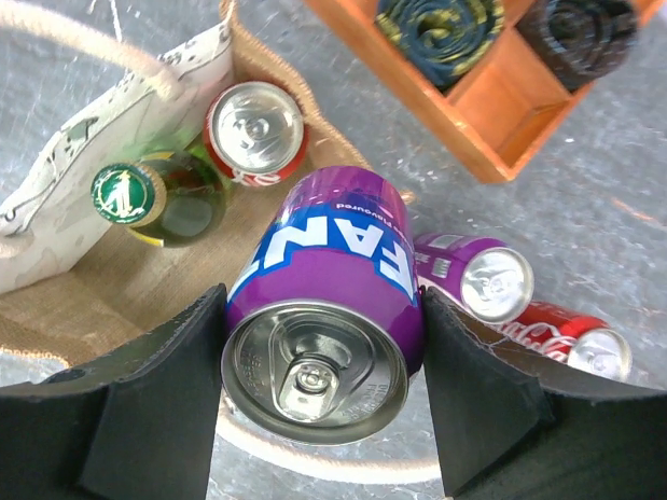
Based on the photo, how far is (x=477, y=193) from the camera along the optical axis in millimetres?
402

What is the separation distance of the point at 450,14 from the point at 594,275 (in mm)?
296

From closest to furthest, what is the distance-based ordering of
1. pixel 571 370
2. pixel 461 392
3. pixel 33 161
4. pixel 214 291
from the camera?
pixel 571 370
pixel 461 392
pixel 214 291
pixel 33 161

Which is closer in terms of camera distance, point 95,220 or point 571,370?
point 571,370

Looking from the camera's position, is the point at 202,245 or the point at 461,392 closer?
the point at 461,392

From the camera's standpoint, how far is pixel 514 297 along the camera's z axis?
0.29 m

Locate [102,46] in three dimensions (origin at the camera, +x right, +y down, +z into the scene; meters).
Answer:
(-0.091, -0.080, 0.165)

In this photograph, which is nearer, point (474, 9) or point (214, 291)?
point (214, 291)

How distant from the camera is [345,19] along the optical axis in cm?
33.1

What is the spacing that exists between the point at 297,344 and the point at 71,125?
0.16m

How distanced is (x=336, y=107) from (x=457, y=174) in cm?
12.9

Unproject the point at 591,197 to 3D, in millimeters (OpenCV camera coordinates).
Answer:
(262, -53, 427)

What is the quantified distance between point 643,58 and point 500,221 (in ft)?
0.73

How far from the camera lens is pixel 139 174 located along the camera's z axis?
0.17 m

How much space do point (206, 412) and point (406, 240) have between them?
0.09 m

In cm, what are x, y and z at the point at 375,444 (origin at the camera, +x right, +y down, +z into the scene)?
(4.1, 18.9, 40.6)

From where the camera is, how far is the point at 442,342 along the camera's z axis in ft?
0.38

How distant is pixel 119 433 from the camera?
6.6cm

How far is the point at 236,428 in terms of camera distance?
0.21 metres

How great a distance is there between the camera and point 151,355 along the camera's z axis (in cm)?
8.7

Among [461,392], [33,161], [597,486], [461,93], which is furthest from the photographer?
[461,93]

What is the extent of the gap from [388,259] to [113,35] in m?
0.33

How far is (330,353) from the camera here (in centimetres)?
11.7
